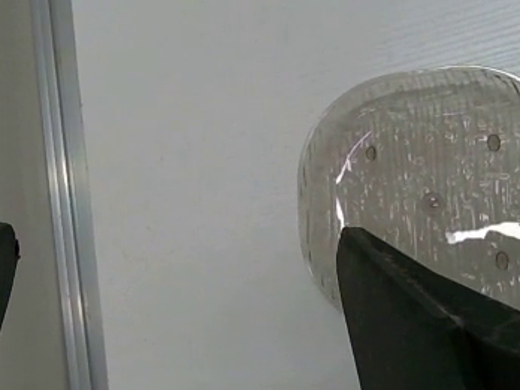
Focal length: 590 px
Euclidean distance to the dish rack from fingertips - Dish rack not found
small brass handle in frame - No
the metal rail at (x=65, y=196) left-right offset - Left: 4.2 in
